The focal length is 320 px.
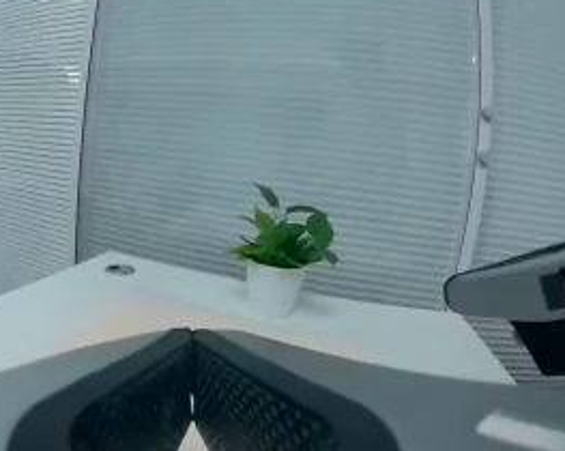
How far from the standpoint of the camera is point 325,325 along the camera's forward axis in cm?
57.5

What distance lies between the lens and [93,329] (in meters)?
0.41

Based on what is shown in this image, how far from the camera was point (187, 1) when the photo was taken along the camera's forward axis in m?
0.73

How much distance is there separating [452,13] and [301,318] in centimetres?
81.0

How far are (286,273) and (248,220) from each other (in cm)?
33.1

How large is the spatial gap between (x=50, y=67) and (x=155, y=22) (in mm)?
401

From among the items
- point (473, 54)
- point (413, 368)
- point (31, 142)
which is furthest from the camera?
point (31, 142)

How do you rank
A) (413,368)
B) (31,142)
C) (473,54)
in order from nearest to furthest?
(413,368), (473,54), (31,142)

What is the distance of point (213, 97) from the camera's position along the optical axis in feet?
2.57

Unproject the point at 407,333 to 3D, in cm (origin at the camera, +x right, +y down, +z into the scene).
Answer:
(22.3, 19.1, 58.2)

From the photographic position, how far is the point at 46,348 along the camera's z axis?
13.34 inches

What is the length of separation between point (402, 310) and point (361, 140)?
0.39 metres

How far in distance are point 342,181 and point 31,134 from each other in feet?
3.23

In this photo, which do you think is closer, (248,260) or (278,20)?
(248,260)

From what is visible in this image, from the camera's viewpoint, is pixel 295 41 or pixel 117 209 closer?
pixel 295 41

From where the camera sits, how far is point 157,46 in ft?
2.49

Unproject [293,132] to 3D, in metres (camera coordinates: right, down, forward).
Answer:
(0.032, -0.229, 0.792)

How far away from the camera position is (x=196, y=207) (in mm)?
840

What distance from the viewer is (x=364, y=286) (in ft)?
2.82

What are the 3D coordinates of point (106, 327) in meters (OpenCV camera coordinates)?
(-0.251, 0.161, 0.430)

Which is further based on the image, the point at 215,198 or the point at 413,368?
the point at 215,198

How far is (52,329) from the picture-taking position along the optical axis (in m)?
0.38

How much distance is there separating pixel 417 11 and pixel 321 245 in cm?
64.8
